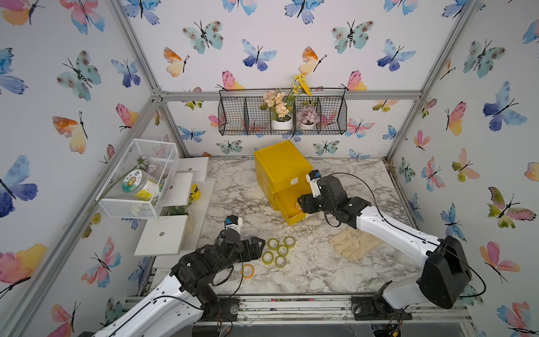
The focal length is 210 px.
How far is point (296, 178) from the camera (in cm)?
88.4
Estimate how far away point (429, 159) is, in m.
0.939
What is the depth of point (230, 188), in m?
1.104
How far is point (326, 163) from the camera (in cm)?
122.3
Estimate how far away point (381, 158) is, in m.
1.245
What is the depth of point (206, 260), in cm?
55.4
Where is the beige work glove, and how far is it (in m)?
(353, 245), 0.900 m
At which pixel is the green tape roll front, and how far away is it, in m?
(280, 261), 0.864 m
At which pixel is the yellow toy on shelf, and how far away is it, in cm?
(195, 191), 99.2 cm
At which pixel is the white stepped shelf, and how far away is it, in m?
(195, 192), 0.997 m
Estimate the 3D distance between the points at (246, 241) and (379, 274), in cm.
56.0
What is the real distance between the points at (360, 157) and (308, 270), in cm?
74.0
